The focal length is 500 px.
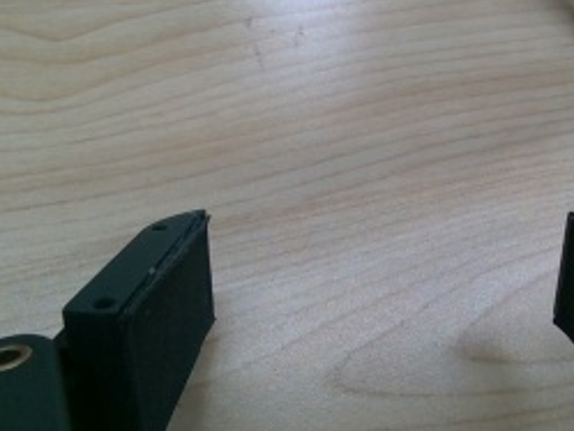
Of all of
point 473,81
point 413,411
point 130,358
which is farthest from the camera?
point 473,81

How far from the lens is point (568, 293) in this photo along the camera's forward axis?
0.085m

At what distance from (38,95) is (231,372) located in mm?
95

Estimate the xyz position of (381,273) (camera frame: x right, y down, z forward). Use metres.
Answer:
(0.023, 0.014, 0.118)

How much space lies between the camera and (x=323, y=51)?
0.159 metres

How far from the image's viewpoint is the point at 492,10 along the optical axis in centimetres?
17.4

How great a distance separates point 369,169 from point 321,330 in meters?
0.047

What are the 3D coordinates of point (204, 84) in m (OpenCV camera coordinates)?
(-0.024, -0.038, 0.150)

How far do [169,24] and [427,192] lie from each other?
98mm

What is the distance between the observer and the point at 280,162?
0.443 ft

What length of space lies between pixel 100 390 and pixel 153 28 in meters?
0.127

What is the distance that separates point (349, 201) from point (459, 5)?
9.7 cm

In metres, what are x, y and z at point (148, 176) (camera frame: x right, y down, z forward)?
(-0.035, -0.010, 0.132)

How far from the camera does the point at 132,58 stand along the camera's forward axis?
0.154 metres

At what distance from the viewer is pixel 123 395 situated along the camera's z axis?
2.55 inches

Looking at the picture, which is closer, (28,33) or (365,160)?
(365,160)

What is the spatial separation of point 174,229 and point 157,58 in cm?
8.8

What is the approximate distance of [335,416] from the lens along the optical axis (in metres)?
0.102

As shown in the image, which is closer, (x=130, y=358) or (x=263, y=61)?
(x=130, y=358)

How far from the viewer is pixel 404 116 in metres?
0.145

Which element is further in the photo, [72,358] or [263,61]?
[263,61]

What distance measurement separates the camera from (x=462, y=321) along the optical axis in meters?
0.112

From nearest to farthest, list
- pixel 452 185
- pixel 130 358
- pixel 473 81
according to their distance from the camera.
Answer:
1. pixel 130 358
2. pixel 452 185
3. pixel 473 81
